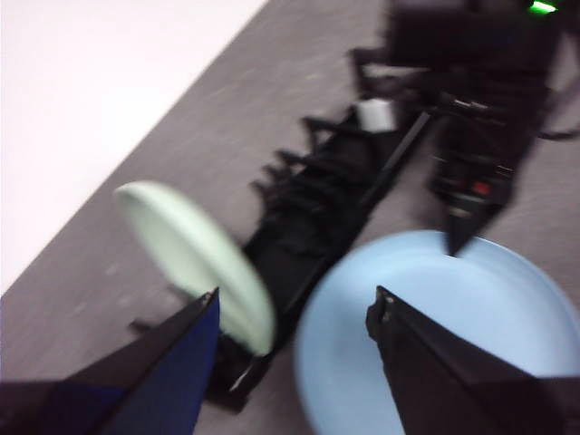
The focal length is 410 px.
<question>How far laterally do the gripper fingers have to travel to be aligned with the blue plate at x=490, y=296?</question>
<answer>Right by 0.152 metres.</answer>
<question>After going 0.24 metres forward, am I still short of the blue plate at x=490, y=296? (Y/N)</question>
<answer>N.</answer>
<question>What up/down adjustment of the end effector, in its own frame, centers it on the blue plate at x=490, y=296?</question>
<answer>Down by 0.102 metres.</answer>
